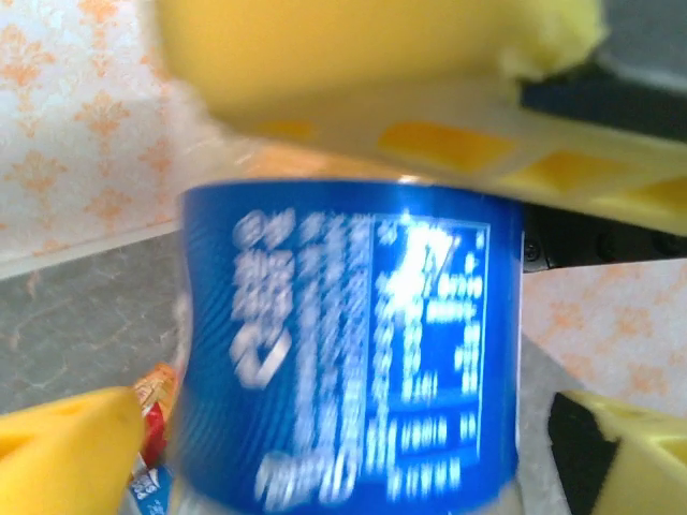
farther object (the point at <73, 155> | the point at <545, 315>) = the point at <545, 315>
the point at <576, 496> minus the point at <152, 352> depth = -37.5 centimetres
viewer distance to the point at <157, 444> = 35.5 centimetres
